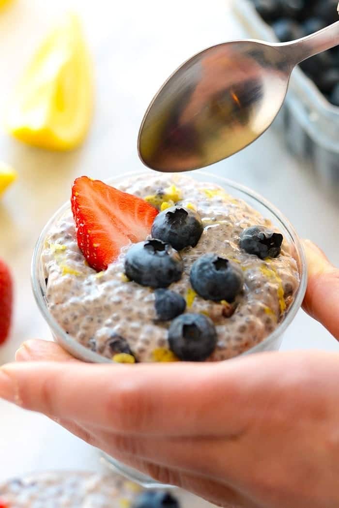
Looking at this photo, is the lemon wedge at (54, 92) farther from the camera than the blueberry at (153, 263)? True or false?

true

Taking 20 centimeters as the threshold, is the red strawberry at (108, 220) beyond it from the camera? True or false?

true

How far away from the viewer does the chia seed pudding at (135, 303) sit?

approximately 25.8 centimeters

Determine the distance from the spot at (335, 300) to the red strawberry at (108, 220).

approximately 6.9 centimeters

How far from the chia seed pudding at (135, 303) is the blueberry at (153, 263)?

approximately 1.2 centimeters

Along the viewing direction, how far away is the spot at (335, 300)?

approximately 28.6 centimeters

